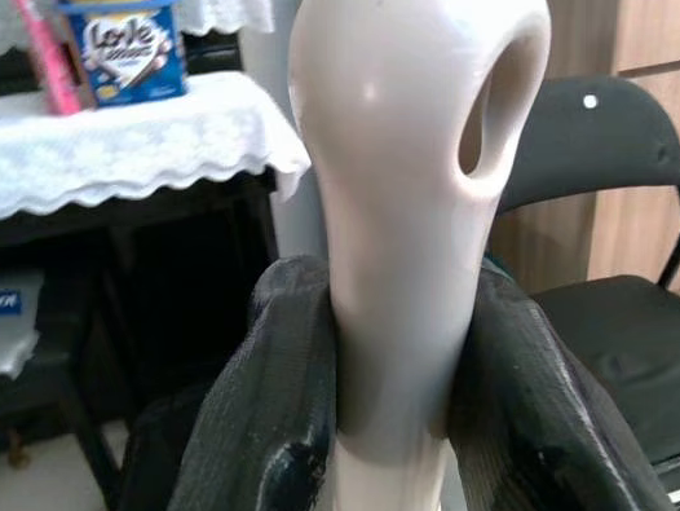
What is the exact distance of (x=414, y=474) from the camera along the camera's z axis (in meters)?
0.09

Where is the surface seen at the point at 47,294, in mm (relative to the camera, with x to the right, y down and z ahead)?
(-463, 61, 841)

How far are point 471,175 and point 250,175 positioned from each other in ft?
2.43

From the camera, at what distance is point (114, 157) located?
0.72 metres

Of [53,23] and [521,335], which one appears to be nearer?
[521,335]

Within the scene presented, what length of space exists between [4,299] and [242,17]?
60.1cm

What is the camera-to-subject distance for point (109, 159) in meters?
0.72

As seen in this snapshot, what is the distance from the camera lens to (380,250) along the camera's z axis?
6.5 cm

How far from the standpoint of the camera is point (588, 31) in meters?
1.04

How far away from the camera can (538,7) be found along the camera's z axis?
6.1cm

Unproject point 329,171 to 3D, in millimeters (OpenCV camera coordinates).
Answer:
(-1, -10, 63)

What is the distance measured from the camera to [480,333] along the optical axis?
7.3 centimetres

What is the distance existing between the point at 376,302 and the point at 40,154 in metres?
0.76

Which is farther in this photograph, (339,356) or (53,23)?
(53,23)

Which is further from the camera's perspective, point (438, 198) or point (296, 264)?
point (296, 264)

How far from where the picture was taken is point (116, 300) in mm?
948

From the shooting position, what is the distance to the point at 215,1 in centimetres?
88.6

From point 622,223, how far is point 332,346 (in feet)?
4.25

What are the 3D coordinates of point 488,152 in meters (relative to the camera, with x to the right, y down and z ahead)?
(0.018, -0.013, 0.065)

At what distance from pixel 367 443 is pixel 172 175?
2.350 ft

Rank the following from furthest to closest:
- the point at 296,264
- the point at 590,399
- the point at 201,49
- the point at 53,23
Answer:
the point at 201,49 > the point at 53,23 > the point at 296,264 > the point at 590,399

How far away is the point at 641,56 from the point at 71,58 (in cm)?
102.2

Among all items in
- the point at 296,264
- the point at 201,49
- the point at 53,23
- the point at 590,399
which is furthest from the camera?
the point at 201,49
